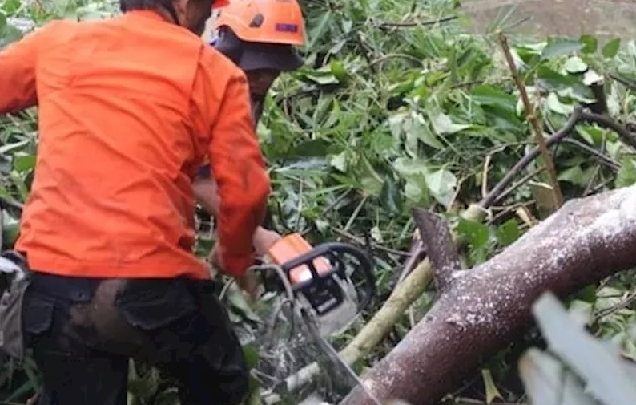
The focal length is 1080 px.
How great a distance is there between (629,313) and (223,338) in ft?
4.58

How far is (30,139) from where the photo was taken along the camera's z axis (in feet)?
12.3

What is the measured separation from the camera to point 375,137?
4212 mm

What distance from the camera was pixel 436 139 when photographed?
4.23 meters

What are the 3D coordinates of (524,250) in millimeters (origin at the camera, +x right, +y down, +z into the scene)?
(550, 128, 2859)

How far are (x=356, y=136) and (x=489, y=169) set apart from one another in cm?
55

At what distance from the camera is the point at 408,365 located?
9.47ft

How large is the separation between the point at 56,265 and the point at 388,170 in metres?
1.77

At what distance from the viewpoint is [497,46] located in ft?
18.2

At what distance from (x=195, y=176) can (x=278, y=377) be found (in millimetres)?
667

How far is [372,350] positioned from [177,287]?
82 cm

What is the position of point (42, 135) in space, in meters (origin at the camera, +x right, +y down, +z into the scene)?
(-0.71, -0.17, 2.79)

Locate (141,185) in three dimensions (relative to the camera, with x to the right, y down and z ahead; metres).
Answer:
(-0.44, -0.04, 2.69)

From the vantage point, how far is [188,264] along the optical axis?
9.03ft

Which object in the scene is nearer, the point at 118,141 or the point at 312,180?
the point at 118,141

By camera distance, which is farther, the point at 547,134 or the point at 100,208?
the point at 547,134

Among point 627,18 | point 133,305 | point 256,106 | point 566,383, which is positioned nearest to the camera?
point 566,383

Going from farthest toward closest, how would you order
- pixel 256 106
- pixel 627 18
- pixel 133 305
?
pixel 627 18, pixel 256 106, pixel 133 305

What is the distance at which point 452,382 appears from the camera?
9.62ft

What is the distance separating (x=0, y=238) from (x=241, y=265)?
0.71 m

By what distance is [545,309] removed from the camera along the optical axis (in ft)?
2.52

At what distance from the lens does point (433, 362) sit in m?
2.88

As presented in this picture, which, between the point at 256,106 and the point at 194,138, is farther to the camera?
the point at 256,106
